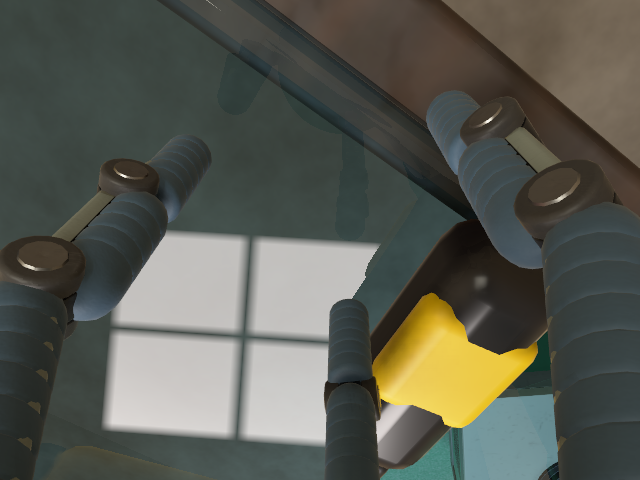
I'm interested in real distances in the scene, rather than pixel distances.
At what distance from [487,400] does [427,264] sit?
61mm

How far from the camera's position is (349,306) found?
0.192m

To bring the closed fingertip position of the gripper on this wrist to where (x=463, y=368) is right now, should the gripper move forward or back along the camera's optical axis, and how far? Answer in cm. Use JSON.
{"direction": "forward", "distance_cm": 2.6}

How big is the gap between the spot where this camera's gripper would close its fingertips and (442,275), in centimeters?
5.4

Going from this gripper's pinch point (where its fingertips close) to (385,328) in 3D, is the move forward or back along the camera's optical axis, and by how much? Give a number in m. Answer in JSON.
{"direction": "forward", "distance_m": 0.051}

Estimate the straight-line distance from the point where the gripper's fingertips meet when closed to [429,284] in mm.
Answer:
56

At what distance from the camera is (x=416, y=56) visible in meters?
0.209

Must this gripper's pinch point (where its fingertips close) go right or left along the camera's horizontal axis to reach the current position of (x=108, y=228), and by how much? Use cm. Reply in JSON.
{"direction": "left", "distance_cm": 4.9}

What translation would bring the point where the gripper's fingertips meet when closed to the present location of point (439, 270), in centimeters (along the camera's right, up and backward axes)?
(4.4, -2.0, -2.4)

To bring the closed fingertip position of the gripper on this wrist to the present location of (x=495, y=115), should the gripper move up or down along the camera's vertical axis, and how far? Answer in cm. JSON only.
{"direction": "up", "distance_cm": 2.1}

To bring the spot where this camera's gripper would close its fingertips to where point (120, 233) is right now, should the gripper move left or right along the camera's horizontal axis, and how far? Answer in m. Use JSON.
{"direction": "left", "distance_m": 0.047}

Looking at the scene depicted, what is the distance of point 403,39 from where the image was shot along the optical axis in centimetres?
20.6

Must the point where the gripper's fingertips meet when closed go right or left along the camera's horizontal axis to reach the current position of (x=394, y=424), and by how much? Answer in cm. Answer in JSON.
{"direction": "right", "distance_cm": 3.0}

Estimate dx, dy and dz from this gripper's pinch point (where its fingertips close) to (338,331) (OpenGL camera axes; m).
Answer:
(0.004, -0.042, -0.015)

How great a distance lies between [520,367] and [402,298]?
5.4cm

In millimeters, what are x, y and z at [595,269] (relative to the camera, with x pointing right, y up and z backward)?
(37, -4, -65)

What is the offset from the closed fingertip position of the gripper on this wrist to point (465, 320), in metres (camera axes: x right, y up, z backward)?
(0.051, -0.038, -0.015)

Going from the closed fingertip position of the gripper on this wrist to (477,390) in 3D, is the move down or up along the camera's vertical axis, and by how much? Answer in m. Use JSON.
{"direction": "down", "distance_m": 0.069}

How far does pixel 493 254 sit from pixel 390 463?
113mm

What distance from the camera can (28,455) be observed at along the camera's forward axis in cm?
6.8
